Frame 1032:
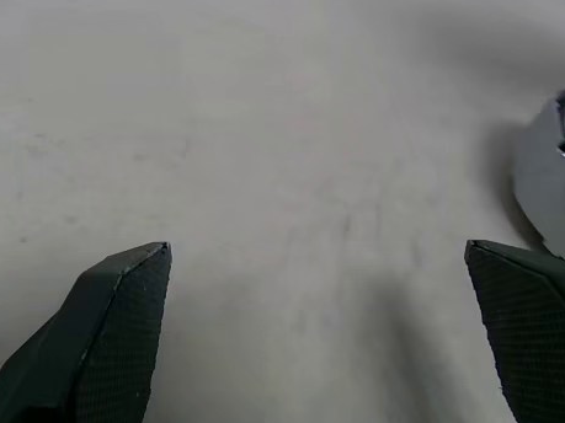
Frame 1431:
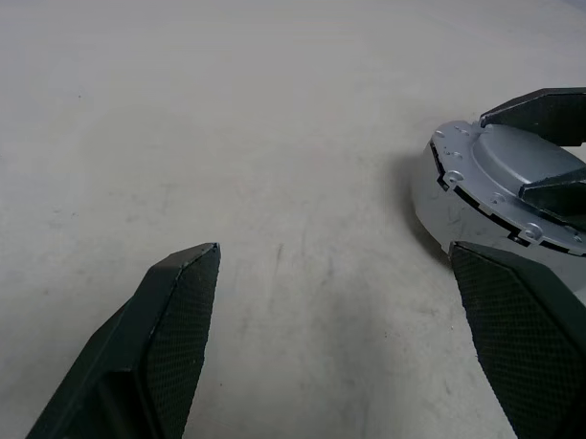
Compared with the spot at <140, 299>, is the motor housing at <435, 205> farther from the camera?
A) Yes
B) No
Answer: A
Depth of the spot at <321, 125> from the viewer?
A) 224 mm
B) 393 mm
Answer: A
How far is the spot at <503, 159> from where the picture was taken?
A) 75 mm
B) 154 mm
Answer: B
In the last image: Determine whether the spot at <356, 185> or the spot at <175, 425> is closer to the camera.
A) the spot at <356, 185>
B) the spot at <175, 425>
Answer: B
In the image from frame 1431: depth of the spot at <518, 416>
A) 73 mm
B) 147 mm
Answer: A
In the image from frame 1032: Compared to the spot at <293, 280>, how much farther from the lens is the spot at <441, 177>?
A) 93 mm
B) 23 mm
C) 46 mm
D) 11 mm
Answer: C
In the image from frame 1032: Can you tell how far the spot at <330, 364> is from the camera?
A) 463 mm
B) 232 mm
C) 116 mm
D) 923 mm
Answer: C
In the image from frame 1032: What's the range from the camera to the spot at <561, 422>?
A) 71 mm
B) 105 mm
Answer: A
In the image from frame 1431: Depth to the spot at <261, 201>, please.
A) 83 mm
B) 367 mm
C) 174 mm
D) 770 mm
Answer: C
